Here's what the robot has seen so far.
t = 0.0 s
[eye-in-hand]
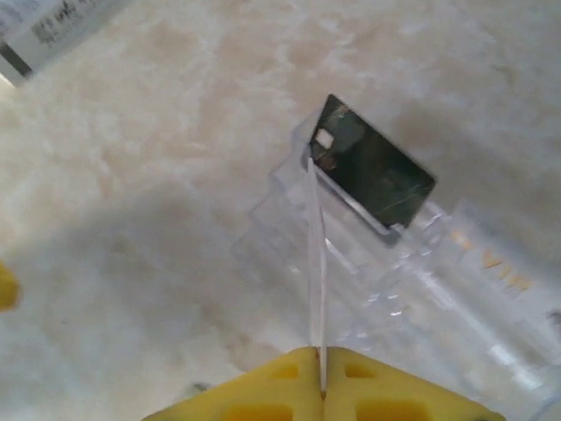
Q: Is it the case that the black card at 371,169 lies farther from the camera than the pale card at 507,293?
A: Yes.
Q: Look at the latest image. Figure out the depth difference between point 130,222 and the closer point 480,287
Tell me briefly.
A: Roughly 16.1 cm farther from the camera.
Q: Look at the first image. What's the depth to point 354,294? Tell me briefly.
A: About 33.1 cm.
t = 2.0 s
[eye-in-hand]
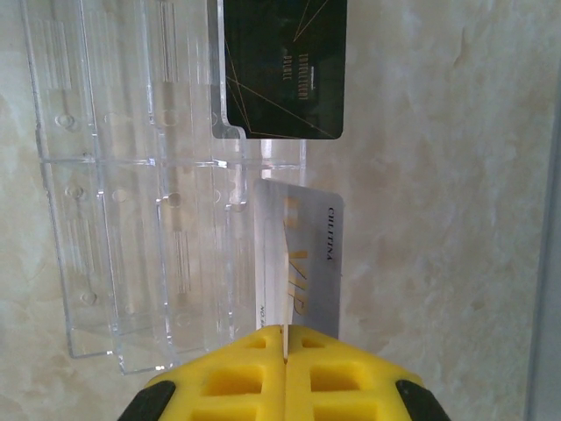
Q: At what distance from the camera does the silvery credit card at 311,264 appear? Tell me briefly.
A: Roughly 12.1 cm.
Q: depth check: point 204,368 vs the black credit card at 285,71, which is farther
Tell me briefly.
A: The black credit card at 285,71.
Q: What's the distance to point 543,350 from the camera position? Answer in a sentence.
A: The camera is 38.8 cm from point 543,350.
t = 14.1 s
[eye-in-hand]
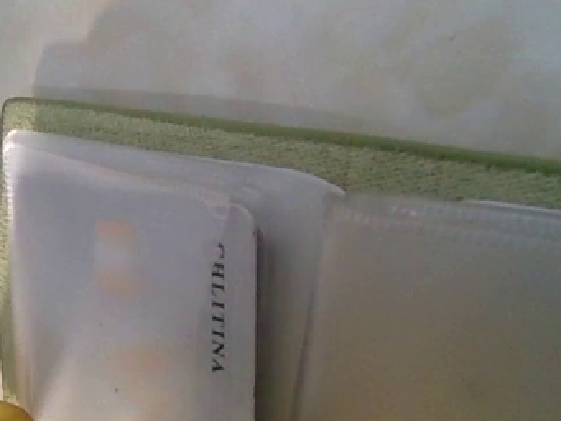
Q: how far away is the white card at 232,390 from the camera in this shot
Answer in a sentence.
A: It's about 9.0 cm away.
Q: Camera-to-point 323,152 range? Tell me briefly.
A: Close to 8.6 cm.
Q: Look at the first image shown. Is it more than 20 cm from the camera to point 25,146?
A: Yes.
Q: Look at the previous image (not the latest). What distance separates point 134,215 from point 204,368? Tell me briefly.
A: roughly 14.9 cm
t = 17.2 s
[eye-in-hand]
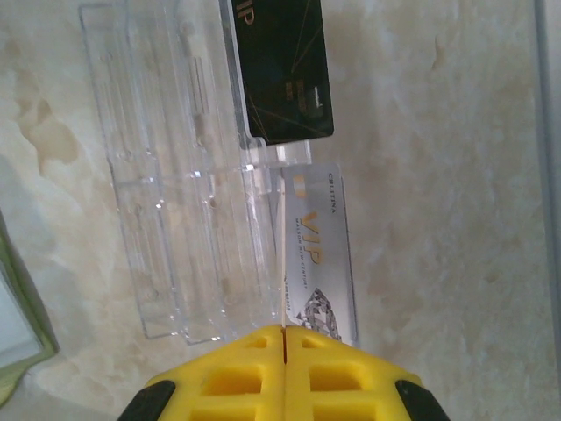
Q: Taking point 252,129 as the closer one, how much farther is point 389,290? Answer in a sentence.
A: It's 13.7 cm farther away.
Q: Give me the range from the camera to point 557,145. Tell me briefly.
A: Approximately 36.6 cm.
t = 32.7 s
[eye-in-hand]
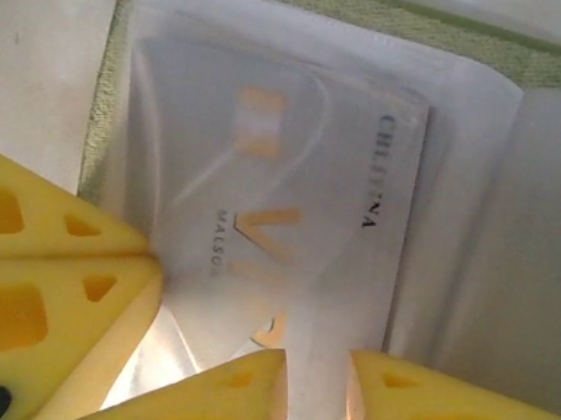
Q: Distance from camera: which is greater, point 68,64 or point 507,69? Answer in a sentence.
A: Point 68,64, it's more distant.
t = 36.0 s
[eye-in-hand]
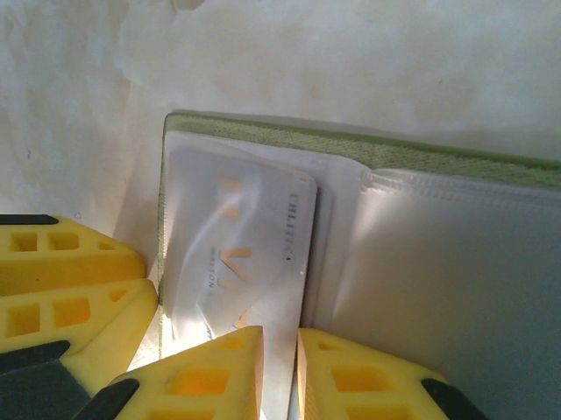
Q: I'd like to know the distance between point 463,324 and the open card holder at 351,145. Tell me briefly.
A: Best guess: 4.5 cm.
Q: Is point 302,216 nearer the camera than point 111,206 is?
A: Yes.
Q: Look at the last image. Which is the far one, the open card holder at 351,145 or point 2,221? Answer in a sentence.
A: It would be point 2,221.
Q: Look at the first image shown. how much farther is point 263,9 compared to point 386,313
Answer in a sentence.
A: It's 15.4 cm deeper.
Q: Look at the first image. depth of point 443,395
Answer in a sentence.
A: It's about 7.0 cm away.
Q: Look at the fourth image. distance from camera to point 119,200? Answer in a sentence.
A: It's 23.0 cm away.
